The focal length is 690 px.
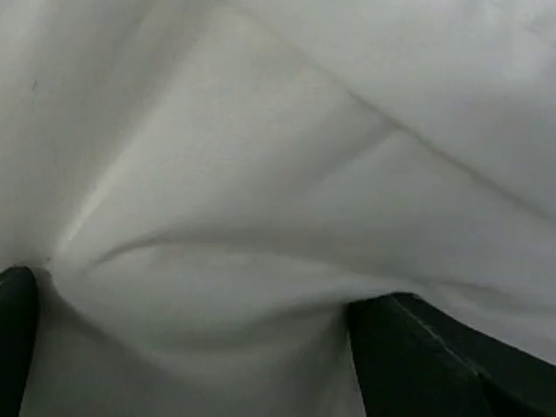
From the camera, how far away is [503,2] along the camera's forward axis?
12.7 centimetres

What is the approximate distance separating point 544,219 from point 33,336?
10.8 centimetres

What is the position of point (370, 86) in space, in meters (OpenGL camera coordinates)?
(0.017, 0.023, -0.134)

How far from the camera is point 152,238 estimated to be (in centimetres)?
15.2

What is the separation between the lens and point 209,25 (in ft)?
0.470

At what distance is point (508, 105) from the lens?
128 mm

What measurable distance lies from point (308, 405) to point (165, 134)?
7.1 centimetres

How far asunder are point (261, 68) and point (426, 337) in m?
0.066

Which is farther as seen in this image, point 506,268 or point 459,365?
point 506,268

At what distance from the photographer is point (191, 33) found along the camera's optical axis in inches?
5.72

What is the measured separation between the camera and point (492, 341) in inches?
4.07

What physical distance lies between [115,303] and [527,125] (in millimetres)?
95

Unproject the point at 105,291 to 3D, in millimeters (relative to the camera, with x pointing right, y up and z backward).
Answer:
(-41, -20, -157)

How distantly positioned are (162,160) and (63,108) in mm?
28

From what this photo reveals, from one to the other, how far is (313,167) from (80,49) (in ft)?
0.196

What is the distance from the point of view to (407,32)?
0.130 m

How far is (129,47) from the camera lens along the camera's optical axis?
5.88 inches

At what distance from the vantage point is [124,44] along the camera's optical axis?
149 millimetres

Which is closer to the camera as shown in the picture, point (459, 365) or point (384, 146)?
point (459, 365)

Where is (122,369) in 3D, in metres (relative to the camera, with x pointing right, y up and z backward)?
(-0.038, -0.039, -0.164)

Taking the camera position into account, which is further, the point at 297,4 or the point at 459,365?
the point at 297,4
